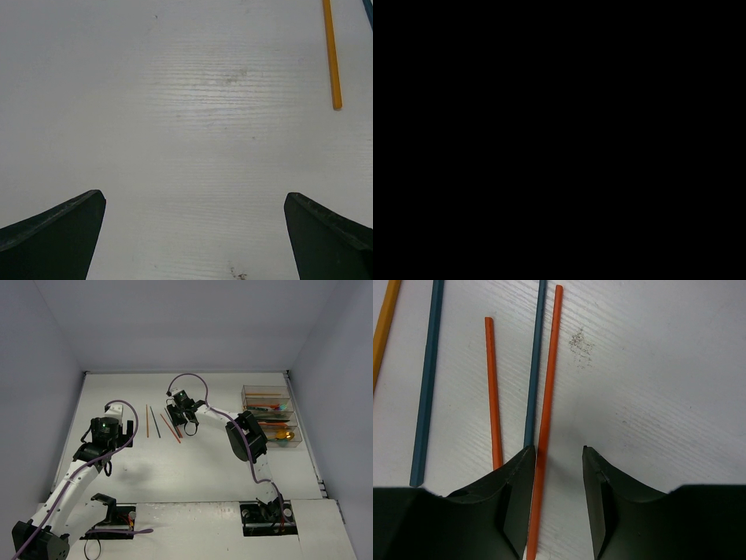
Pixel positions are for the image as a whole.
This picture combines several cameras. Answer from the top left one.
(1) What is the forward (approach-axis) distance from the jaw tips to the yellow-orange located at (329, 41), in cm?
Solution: 18 cm.
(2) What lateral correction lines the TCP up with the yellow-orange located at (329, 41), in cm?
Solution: Right 12 cm.
